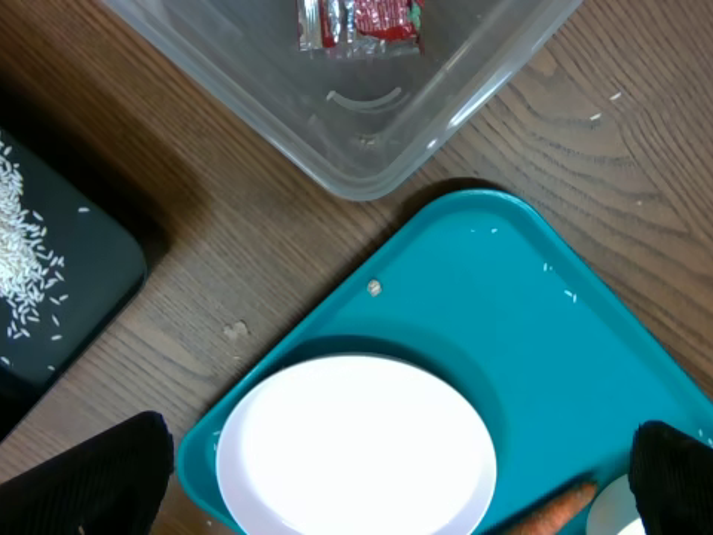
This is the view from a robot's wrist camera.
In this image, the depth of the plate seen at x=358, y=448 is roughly thirty-three centimetres.
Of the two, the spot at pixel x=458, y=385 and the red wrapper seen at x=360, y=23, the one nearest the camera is the red wrapper seen at x=360, y=23.
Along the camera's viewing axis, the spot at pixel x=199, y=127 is twenty-eight centimetres out.
